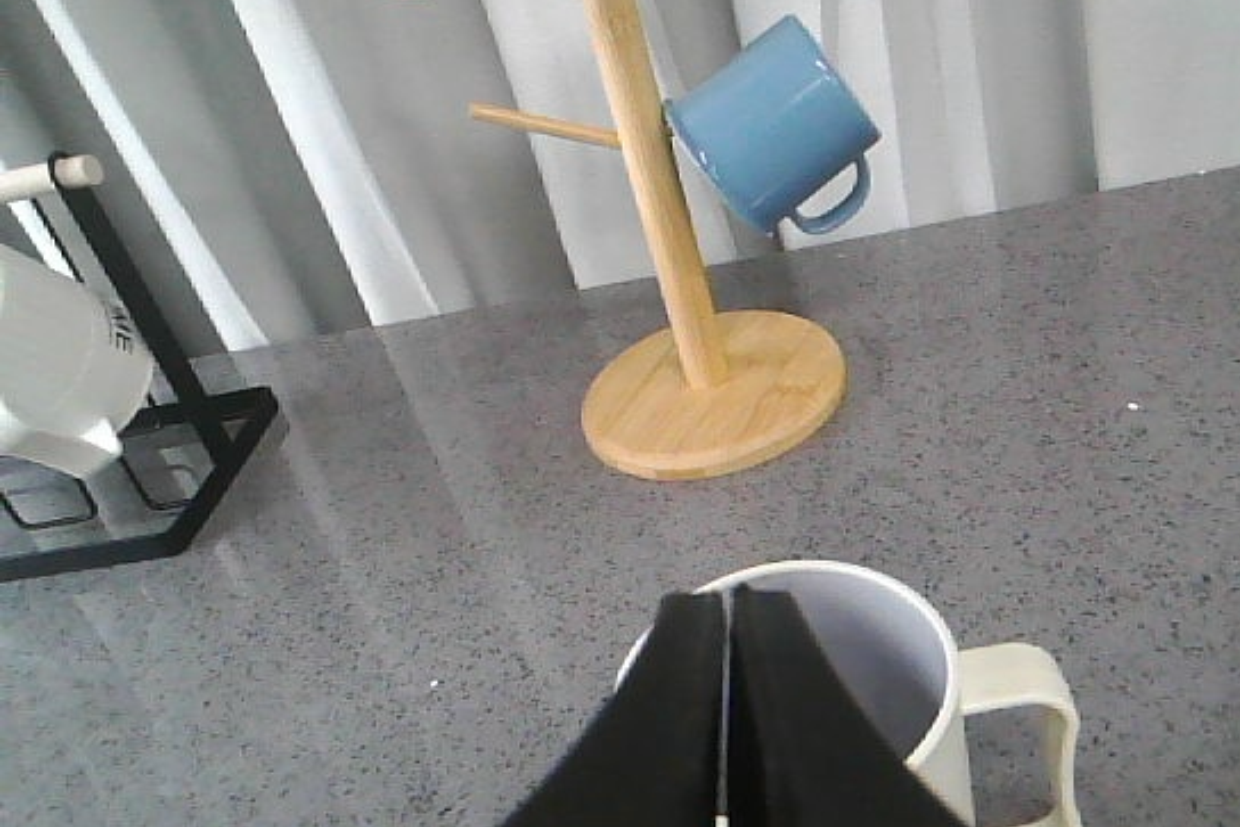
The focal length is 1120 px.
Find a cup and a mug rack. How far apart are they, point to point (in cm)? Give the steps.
Cup: pixel (771, 126), depth ≈ 45.5 cm
Mug rack: pixel (144, 509), depth ≈ 56.7 cm
Offset across the image ≈ 35.1 cm
Depth offset = 56.7 - 45.5 = 11.2 cm
Total distance = sqrt(offset across the image^2 + depth offset^2) = sqrt(35.1^2 + 11.2^2) = 36.8 cm
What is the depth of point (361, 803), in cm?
39.0
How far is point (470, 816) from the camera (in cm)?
37.5
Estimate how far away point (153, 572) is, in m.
0.531
